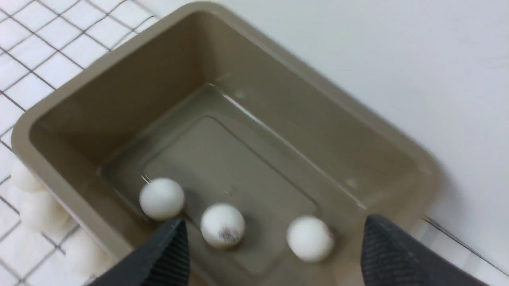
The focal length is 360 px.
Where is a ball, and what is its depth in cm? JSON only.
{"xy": [310, 236], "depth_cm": 29.6}
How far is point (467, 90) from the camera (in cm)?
24.1
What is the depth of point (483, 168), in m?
0.277
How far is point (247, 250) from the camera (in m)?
0.314
